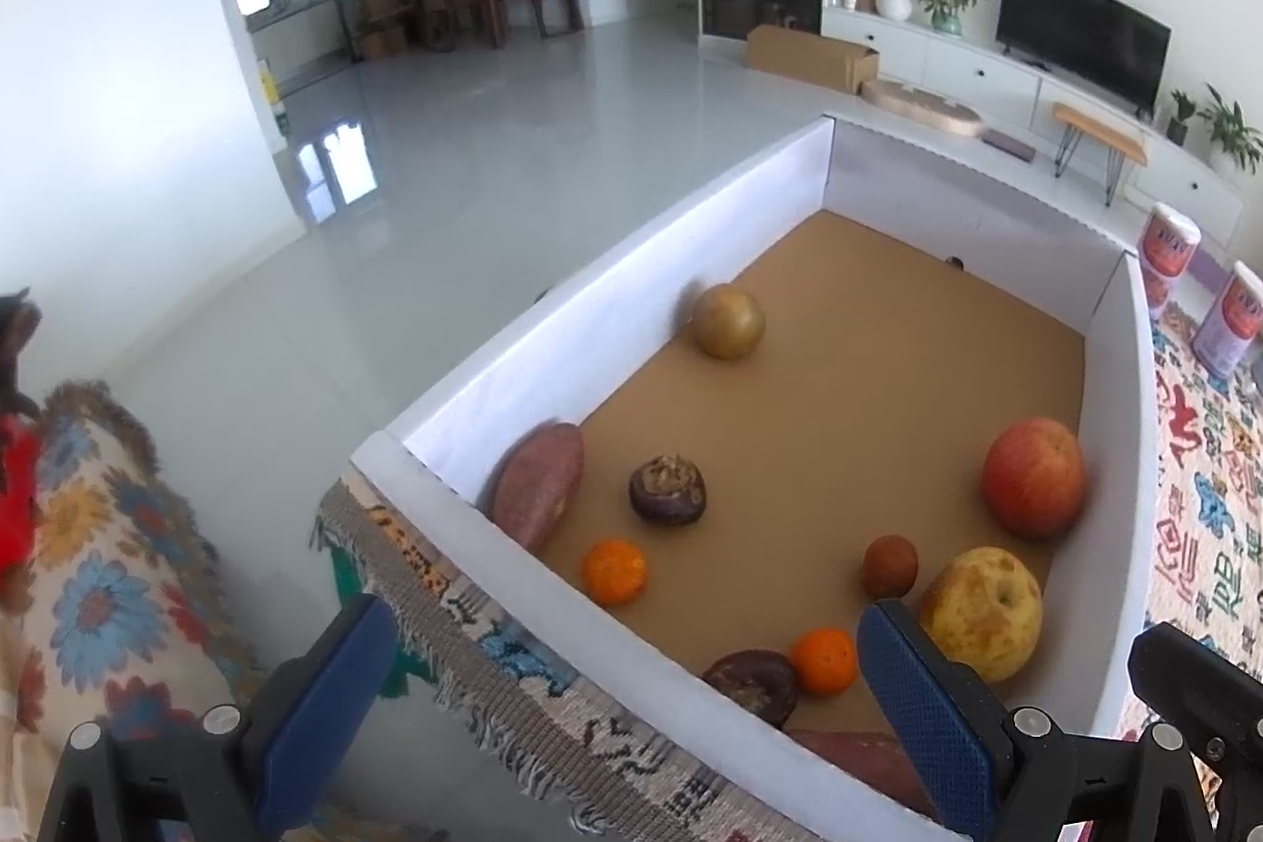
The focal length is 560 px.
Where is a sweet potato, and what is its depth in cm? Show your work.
Pixel: (541, 472)
Edges: (505, 460), (570, 499)
Size in the image = sqrt((570 - 505)^2 + (499 - 460)^2) = 76 px
Real size ≈ 3.8 cm
Distance from the camera = focal length * real size / size in the image = 560 * 3.8 / 76 = 28.0 cm
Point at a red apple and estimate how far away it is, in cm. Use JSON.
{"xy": [1036, 480], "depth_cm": 23.6}
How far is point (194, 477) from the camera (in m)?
1.008
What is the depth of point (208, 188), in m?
1.202
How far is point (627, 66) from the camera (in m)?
2.498
